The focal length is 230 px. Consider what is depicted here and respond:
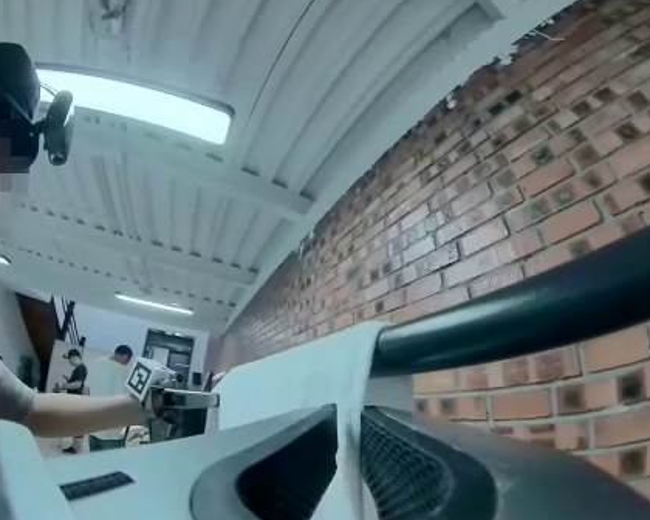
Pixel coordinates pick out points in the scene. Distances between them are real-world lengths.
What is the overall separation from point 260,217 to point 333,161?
0.874 metres

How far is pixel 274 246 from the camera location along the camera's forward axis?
8.099ft

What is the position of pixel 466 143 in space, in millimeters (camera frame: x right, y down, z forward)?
(411, -359, 596)

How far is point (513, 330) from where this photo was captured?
0.057m

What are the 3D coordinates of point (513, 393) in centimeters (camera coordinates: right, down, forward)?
(34.1, 23.5, 30.2)

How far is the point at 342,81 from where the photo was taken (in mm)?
1115

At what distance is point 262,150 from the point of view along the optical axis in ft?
4.986

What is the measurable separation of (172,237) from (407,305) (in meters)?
2.647

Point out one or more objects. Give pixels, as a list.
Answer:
- cloth (328,503)
- rail (587,285)

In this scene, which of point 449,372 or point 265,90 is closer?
point 449,372

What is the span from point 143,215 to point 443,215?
2.630 m

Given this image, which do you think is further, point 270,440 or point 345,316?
point 345,316

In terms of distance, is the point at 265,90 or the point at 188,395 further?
the point at 265,90

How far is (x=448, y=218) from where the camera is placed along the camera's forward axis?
1.913 feet

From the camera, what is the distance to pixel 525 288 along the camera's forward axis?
0.058m

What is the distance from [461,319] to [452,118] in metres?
0.875

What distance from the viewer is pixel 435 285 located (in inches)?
21.76

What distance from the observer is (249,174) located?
5.499 feet
